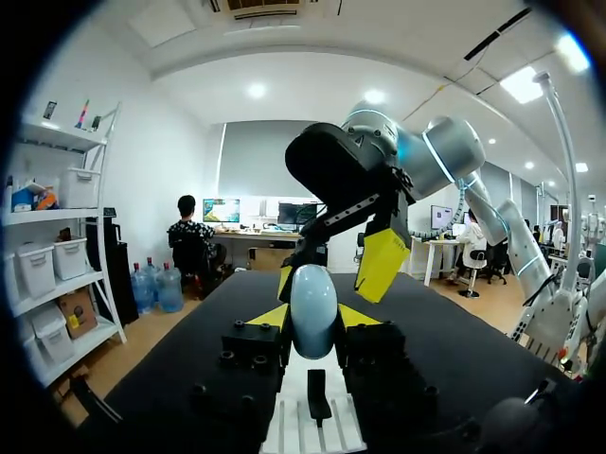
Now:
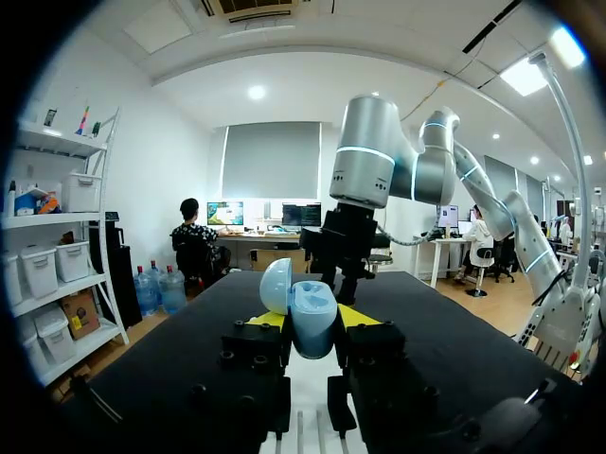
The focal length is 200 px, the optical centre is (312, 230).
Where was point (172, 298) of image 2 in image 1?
[169, 295]
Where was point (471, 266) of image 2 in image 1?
[463, 267]
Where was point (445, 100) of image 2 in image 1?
[444, 105]
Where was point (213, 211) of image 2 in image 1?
[209, 208]
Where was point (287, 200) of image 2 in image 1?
[283, 199]
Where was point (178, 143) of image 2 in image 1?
[176, 139]
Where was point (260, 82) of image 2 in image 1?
[261, 81]
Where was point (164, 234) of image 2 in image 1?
[160, 230]
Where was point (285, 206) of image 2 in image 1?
[281, 204]
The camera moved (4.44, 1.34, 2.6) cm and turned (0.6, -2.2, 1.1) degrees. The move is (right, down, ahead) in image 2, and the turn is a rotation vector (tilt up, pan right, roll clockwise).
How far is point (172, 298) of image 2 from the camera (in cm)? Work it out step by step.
Same point in image 1: (169, 295)
Lens distortion: too large to triangulate
Depth ≈ 146.4 cm
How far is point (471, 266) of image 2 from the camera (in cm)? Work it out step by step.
Same point in image 1: (463, 267)
Lens distortion: too large to triangulate
Depth ≈ 213.5 cm
